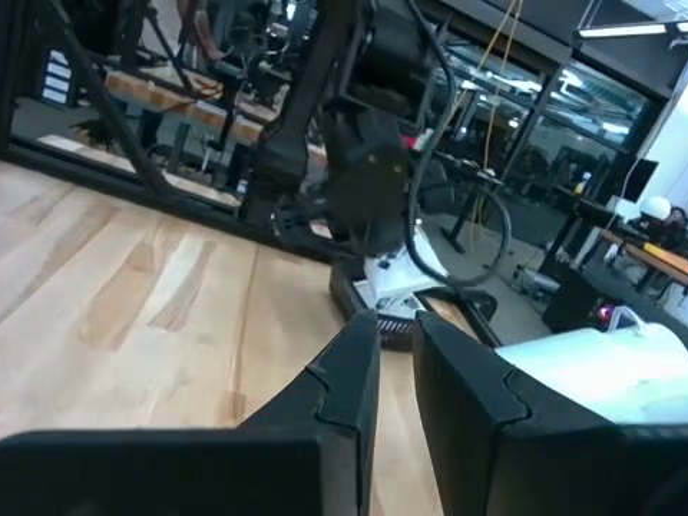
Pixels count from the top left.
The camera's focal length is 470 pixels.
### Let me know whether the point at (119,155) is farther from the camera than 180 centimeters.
No.

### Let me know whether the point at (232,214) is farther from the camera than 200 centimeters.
No.

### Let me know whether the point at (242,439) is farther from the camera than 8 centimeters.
No.

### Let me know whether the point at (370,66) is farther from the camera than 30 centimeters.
Yes.

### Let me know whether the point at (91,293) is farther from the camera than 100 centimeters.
No.

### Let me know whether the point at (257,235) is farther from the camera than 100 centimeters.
No.

